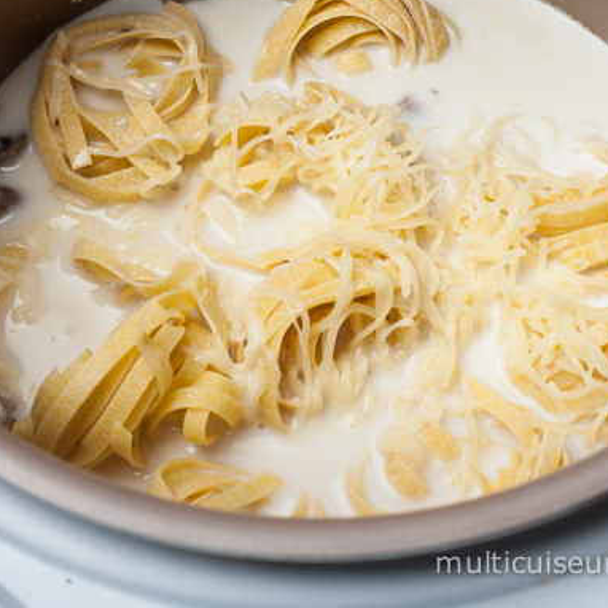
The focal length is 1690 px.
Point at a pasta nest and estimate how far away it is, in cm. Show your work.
Location: (354, 26)
Opposite edges: (265, 38), (449, 19)
Apparent size = sqrt((449 - 265)**2 + (38 - 19)**2) = 185 px
True size ~ 5.3 cm
Distance from the camera = focal length * true size / apparent size = 1690 * 5.3 / 185 = 48.4 cm
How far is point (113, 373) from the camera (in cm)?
41.6
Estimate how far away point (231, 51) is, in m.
0.49
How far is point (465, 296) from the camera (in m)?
0.44
